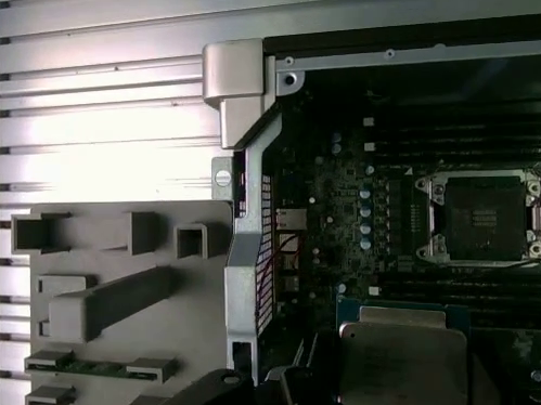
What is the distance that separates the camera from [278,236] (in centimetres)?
34.4

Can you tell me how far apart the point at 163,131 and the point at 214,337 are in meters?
0.202

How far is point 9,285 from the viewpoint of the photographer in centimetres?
45.5

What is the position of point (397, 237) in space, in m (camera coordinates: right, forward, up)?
(0.102, 0.348, -0.028)

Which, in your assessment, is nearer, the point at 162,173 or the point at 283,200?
the point at 283,200

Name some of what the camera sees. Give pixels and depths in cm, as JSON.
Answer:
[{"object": "cpu", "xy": [399, 378], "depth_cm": 12.4}]

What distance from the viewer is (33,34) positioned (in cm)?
44.9

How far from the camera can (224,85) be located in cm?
22.5

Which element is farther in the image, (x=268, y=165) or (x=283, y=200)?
(x=283, y=200)

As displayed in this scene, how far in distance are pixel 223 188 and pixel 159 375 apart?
0.758 ft

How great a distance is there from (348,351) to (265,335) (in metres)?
0.132

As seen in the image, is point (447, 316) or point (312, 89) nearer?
point (447, 316)

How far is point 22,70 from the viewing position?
1.481 feet

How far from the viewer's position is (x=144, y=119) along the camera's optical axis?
420mm

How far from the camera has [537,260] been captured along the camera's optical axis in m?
0.329

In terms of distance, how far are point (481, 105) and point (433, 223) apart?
10.1 centimetres

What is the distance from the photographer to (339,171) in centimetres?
36.2

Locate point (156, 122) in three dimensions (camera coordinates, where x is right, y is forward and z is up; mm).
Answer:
(-111, 417, 78)
